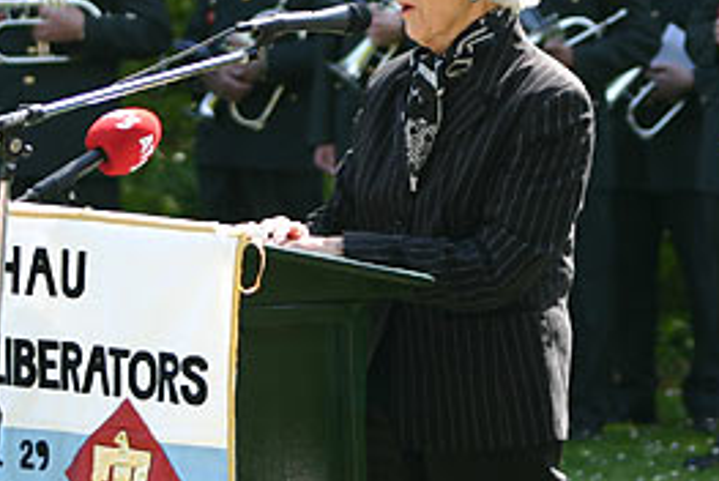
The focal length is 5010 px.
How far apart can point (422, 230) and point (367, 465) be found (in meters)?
0.44

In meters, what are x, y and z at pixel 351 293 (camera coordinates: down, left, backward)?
(0.09, 0.01, -8.60)

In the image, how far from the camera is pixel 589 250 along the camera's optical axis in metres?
20.2

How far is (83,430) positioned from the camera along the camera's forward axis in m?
8.02

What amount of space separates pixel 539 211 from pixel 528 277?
0.38 feet

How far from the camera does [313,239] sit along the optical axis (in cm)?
863

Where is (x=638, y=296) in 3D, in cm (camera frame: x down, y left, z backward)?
(25, -122, -2191)

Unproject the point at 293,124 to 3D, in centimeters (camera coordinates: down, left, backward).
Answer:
(-48, 27, -2055)

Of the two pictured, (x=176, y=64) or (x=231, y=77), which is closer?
(x=176, y=64)

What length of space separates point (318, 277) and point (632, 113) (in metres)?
12.4

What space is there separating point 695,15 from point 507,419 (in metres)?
10.1

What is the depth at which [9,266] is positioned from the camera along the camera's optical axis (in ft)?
26.5

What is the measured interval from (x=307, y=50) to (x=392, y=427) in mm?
11304

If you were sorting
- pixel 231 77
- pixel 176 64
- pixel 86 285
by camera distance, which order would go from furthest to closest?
pixel 231 77 > pixel 176 64 > pixel 86 285

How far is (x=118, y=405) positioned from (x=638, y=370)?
549 inches

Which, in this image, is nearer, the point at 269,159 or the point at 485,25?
the point at 485,25

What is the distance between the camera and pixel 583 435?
20.3 m

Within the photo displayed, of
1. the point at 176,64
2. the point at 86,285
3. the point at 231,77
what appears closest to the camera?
the point at 86,285

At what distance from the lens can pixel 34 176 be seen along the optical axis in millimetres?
18627

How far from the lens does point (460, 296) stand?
8.69 metres

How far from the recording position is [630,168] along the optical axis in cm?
2128

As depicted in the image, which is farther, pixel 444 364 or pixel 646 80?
pixel 646 80

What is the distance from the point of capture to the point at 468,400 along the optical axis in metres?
8.88
